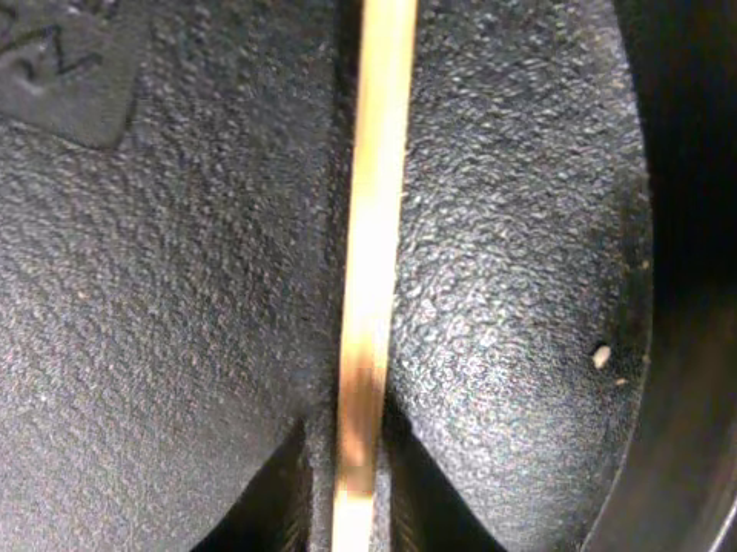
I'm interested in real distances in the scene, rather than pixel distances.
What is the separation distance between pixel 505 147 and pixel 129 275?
59 millimetres

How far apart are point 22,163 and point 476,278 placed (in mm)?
69

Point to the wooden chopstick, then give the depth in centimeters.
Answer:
[370, 230], 7.1 centimeters

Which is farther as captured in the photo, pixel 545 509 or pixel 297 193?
pixel 545 509

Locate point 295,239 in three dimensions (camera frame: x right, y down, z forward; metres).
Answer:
(-0.011, -0.005, 0.075)

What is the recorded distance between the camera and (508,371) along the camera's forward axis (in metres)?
0.090

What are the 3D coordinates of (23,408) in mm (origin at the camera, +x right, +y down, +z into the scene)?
(-62, 24, 85)

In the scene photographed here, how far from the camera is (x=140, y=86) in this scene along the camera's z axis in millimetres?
63

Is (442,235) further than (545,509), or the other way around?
(545,509)

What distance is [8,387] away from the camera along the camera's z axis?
0.273ft

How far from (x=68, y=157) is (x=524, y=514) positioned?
4.34 inches

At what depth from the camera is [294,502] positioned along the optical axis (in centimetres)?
7.7

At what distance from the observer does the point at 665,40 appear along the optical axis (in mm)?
63

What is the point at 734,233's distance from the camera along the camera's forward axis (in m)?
0.073

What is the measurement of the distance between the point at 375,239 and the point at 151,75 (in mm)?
37

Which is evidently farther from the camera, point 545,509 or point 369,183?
point 545,509

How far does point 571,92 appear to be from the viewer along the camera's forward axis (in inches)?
2.69

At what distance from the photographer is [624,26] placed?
0.207 feet
